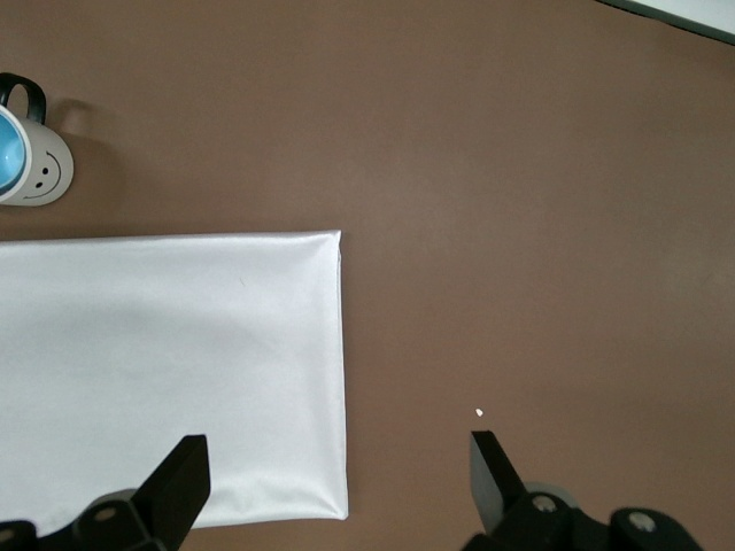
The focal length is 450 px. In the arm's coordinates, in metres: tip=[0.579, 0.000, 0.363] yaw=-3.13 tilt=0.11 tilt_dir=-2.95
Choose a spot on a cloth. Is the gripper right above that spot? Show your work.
Cloth: at (141, 343)
Where the gripper would land: (324, 299)
Offset right in the image ≈ -0.207 m
Offset up in the image ≈ -0.044 m
Image right, in the arm's axes = (cos(yaw), sin(yaw)) = (cos(-3.13), sin(-3.13)) = (-1.000, -0.012)
Image up, in the arm's axes = (-sin(yaw), cos(yaw)) = (0.012, -1.000)
Move = offset right × image right + offset up × image up = -0.207 × (-1.000, -0.012) + (-0.044) × (0.012, -1.000) = (0.206, 0.046) m
Target = tip + move = (0.579, 0.000) + (0.206, 0.046) = (0.785, 0.046) m
Distance to move = √(0.206² + 0.046²) = 0.211 m
Lined up (within 0.02 m)? 0.211 ≥ 0.02, so no
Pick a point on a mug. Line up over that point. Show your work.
Mug: at (37, 163)
Where the gripper would land: (324, 299)
Offset right in the image ≈ -0.262 m
Offset up in the image ≈ 0.145 m
Image right, in the arm's axes = (cos(yaw), sin(yaw)) = (cos(-3.13), sin(-3.13)) = (-1.000, -0.012)
Image up, in the arm's axes = (-sin(yaw), cos(yaw)) = (0.012, -1.000)
Move = offset right × image right + offset up × image up = -0.262 × (-1.000, -0.012) + 0.145 × (0.012, -1.000) = (0.264, -0.142) m
Target = tip + move = (0.579, 0.000) + (0.264, -0.142) = (0.843, -0.142) m
Distance to move = √(0.264² + (-0.142)²) = 0.300 m
Already lined up (within 0.02 m)? 0.300 ≥ 0.02, so no
